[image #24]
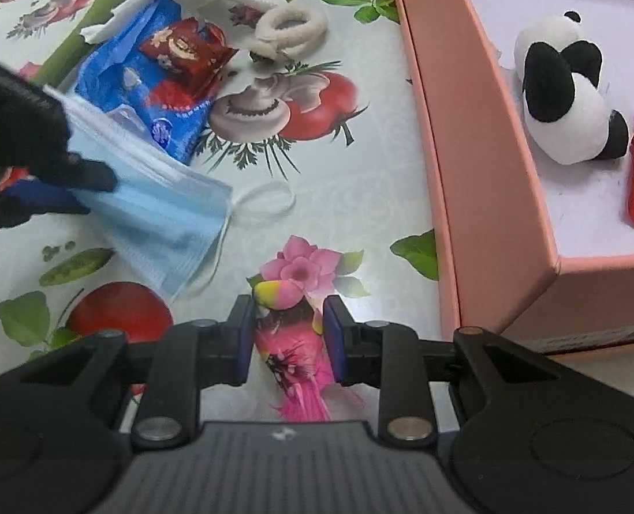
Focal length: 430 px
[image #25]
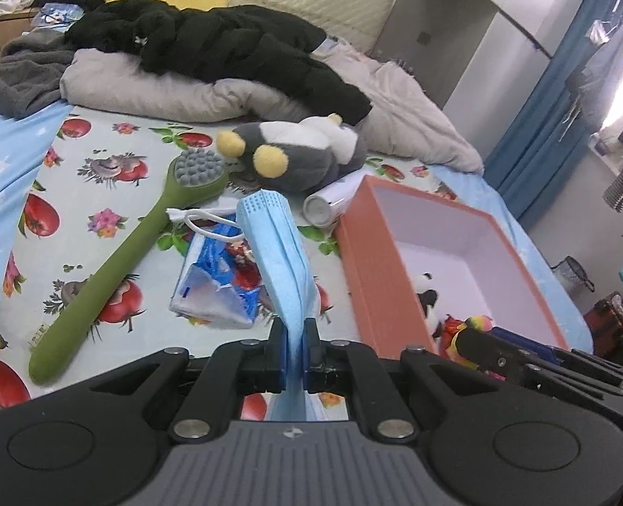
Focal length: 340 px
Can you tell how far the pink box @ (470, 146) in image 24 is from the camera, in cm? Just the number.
14.5

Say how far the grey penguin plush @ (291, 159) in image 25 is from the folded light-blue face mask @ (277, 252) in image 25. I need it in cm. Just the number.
40.3

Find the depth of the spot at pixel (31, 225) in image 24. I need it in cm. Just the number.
25.3

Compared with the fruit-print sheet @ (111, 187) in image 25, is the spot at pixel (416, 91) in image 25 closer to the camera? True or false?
false

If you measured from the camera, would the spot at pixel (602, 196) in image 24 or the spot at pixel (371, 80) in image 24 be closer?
spot at pixel (602, 196) in image 24

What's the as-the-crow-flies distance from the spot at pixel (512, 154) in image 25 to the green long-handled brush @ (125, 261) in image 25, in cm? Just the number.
275.7

